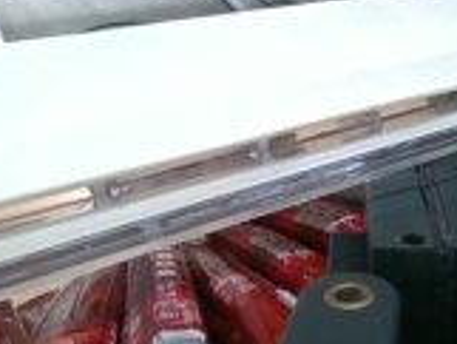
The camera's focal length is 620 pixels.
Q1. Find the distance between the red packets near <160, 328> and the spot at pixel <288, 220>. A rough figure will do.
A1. About 0.08 m.

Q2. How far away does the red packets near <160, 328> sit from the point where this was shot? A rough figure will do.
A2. About 0.15 m.

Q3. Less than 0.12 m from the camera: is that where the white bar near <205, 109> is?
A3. No.

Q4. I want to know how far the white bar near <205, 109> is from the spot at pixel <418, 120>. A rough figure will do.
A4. About 0.07 m.

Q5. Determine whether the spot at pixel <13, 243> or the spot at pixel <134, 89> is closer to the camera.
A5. The spot at pixel <13, 243>.

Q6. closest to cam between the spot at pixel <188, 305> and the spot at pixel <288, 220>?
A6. The spot at pixel <188, 305>.

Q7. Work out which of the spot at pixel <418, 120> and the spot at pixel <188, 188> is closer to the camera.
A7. The spot at pixel <188, 188>.

